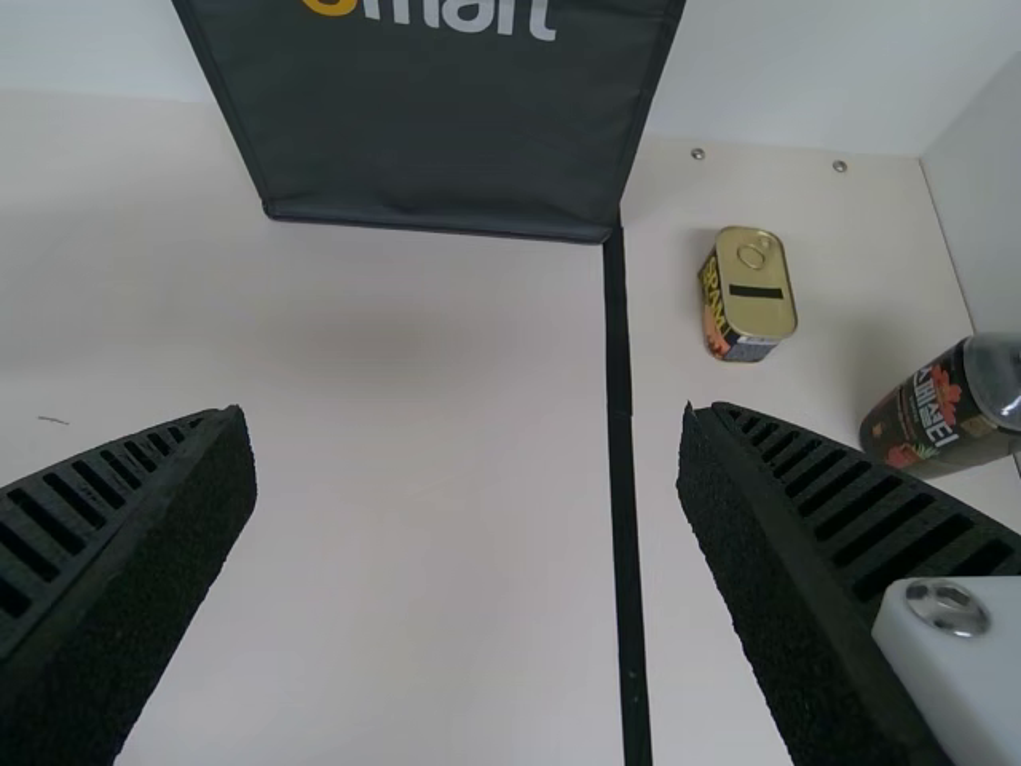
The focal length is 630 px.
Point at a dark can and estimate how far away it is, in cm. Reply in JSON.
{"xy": [940, 409], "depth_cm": 39.5}
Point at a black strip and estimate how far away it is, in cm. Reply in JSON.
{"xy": [621, 399], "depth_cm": 48.0}
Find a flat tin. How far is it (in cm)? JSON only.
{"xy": [752, 294], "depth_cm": 47.4}
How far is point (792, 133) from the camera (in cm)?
59.5
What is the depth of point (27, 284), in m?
0.488
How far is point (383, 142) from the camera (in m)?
0.454
